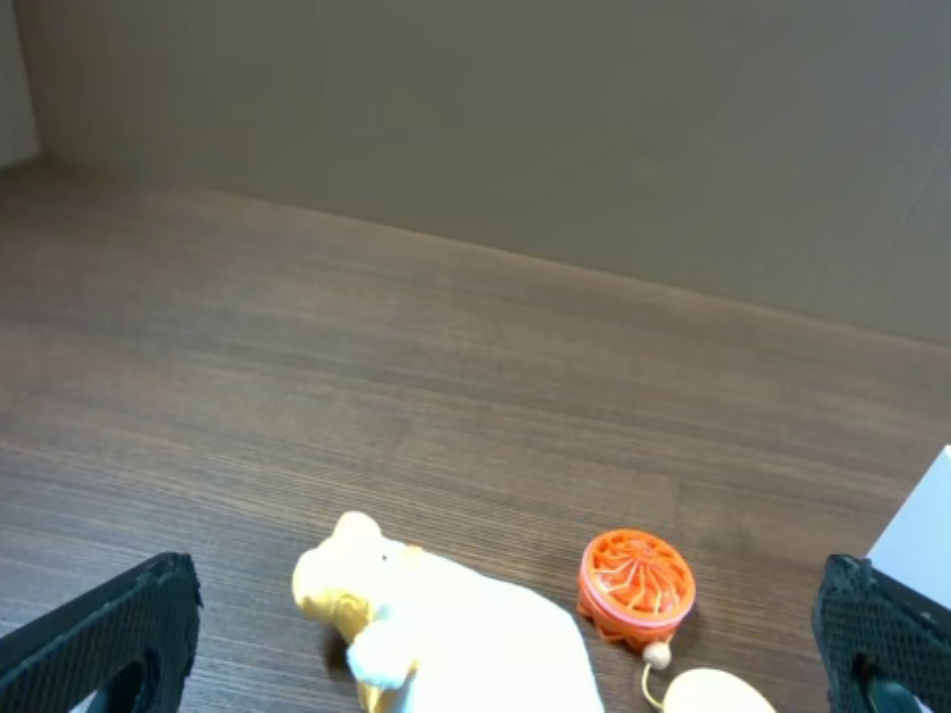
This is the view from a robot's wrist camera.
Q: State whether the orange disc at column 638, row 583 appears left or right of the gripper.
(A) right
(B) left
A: A
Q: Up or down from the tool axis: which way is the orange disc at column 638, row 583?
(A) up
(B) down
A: B
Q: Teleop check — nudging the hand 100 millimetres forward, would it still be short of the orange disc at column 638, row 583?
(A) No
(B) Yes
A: B
